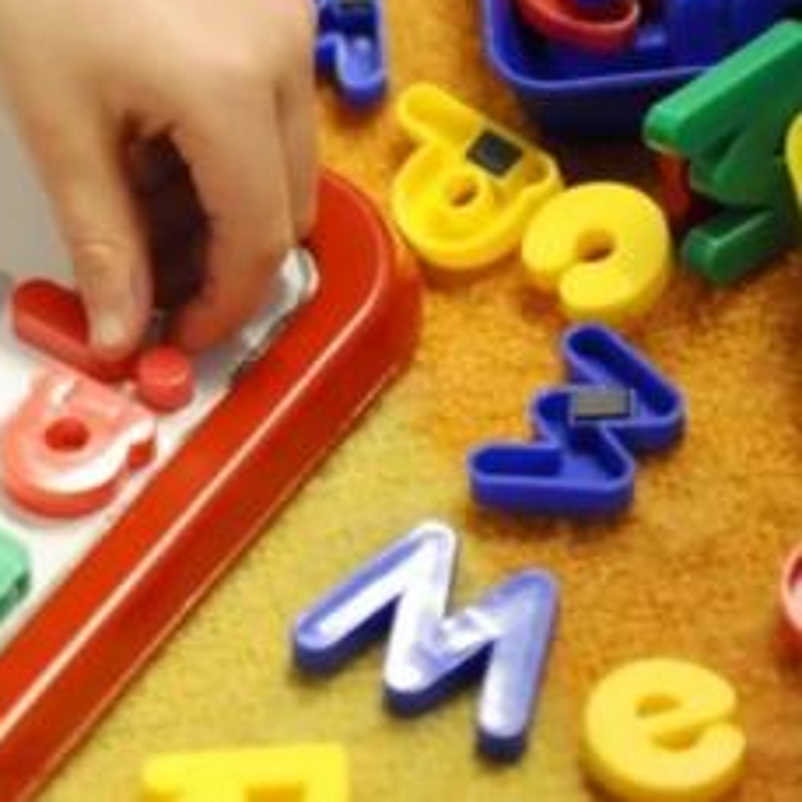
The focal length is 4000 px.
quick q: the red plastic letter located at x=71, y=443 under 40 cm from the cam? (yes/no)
No.

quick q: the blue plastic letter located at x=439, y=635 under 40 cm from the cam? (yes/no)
No.

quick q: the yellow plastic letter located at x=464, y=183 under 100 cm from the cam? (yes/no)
Yes.

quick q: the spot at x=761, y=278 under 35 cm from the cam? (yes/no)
No.

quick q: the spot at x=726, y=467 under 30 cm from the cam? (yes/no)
No.

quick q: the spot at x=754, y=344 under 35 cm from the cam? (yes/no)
No.

